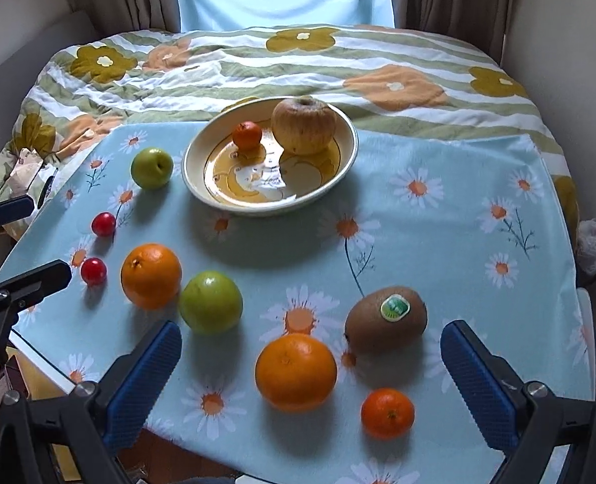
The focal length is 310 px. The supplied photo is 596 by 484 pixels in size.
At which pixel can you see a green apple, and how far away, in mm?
[210, 303], 220 mm

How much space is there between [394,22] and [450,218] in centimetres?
140.8

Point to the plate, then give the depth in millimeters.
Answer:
(344,140), 340 millimeters

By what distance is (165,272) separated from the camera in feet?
0.819

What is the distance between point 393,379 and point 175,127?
0.453 meters

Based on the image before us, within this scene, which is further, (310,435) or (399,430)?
(310,435)

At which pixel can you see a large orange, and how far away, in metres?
(296, 371), 0.187 metres

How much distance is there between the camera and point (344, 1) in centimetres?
117.0

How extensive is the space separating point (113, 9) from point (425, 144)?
1732mm

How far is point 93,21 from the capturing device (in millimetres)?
1078

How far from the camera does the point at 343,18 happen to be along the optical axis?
1.246 metres

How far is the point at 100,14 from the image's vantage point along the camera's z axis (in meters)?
1.054

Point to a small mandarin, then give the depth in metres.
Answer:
(247, 135), 0.349 metres

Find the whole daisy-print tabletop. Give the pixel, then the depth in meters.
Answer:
(459, 215), 0.294 meters

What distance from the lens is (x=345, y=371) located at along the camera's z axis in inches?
8.88

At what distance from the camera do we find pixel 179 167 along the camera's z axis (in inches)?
14.90

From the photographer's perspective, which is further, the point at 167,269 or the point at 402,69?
the point at 402,69

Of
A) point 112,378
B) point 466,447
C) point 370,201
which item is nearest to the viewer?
point 112,378

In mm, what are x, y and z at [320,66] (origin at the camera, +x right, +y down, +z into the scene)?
(65, -549, 849)

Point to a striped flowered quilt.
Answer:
(259, 60)

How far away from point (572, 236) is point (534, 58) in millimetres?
801

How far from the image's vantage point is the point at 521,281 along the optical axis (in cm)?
24.4

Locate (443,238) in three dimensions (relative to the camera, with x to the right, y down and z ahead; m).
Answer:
(0.143, -0.003, 0.281)
